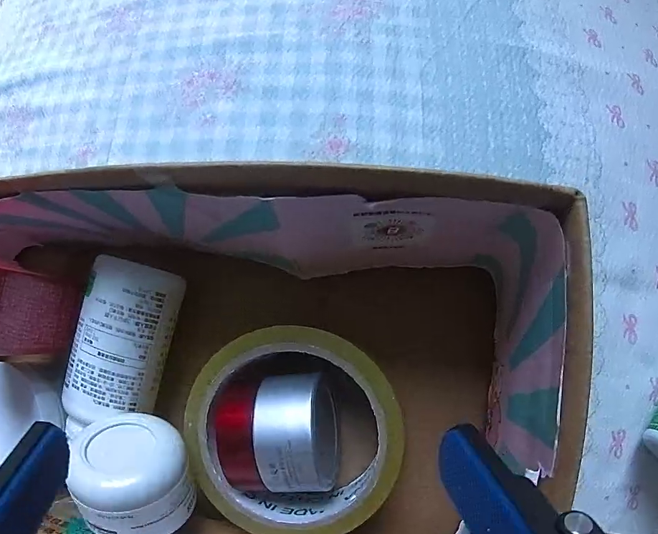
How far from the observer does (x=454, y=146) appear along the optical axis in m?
0.221

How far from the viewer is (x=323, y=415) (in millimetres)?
173

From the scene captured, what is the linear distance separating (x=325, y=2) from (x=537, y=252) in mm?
206

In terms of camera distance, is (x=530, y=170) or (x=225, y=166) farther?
(x=530, y=170)

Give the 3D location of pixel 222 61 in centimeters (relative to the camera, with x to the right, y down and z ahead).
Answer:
(-6.1, -12.9, 24.7)

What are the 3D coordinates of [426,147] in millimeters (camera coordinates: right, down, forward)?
(52, -63, 222)

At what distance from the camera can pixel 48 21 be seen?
0.284 metres

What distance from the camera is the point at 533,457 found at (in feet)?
0.399

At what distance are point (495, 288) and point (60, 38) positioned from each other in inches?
14.16

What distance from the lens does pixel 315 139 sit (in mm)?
230

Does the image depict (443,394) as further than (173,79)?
No

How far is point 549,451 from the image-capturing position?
11.2 cm

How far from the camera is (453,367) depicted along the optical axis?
0.198m

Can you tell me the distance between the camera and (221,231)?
6.91 inches

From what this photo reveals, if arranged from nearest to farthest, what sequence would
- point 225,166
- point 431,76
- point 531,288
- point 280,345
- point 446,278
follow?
point 225,166
point 531,288
point 280,345
point 446,278
point 431,76

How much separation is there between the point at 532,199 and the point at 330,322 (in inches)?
4.52

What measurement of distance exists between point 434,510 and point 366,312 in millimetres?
102

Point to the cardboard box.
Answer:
(582, 316)
